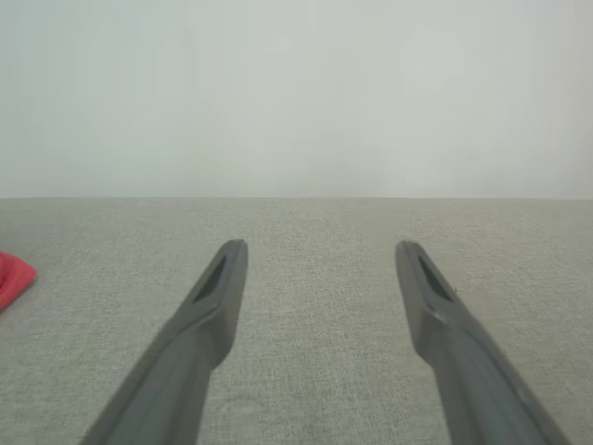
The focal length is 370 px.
How much distance separates the camera from point (144,255)?
around 278 millimeters
Q: distance between point (144,255) and point (340,42)?
around 390 millimeters
Figure out the depth difference between point (400,364) and the closer point (371,424)
around 30 millimeters
